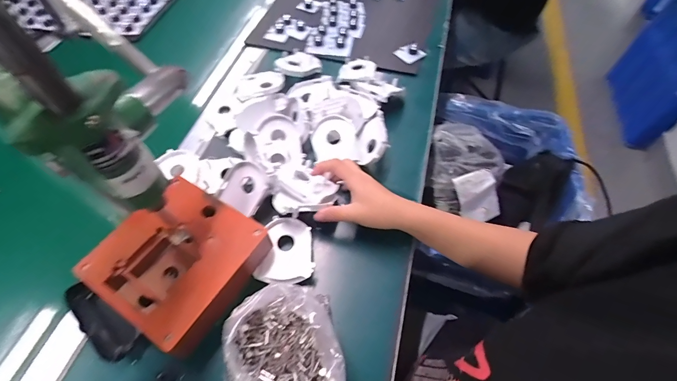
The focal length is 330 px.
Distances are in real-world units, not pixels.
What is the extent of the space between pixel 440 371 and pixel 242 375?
7.39 inches

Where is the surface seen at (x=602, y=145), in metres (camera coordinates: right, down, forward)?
(1.111, -0.191, 1.385)

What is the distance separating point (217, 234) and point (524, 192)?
0.648 m

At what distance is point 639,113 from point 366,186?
1229 millimetres

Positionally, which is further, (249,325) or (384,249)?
(384,249)

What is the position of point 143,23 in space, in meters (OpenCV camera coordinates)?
(-0.413, -0.354, 0.698)

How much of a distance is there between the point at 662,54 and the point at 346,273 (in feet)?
3.884

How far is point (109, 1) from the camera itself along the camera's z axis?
2.402ft

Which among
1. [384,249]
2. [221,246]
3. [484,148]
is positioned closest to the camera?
[221,246]

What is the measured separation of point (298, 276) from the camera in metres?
0.401

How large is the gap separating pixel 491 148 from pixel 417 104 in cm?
16.0

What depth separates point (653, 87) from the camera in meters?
1.044

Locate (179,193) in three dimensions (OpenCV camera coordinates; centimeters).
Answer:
(-19.4, 0.3, 40.2)

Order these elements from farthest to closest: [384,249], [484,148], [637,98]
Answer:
[637,98]
[484,148]
[384,249]

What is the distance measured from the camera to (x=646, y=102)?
1.080 metres

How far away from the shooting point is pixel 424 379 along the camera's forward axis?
34.7 cm

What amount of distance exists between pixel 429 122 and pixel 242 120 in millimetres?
314

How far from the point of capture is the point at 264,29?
0.675 metres

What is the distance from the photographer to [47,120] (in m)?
0.203

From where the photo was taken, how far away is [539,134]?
0.746 metres

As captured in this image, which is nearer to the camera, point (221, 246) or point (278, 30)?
point (221, 246)

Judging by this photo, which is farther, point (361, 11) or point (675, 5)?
point (675, 5)

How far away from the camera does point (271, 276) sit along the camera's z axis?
404mm
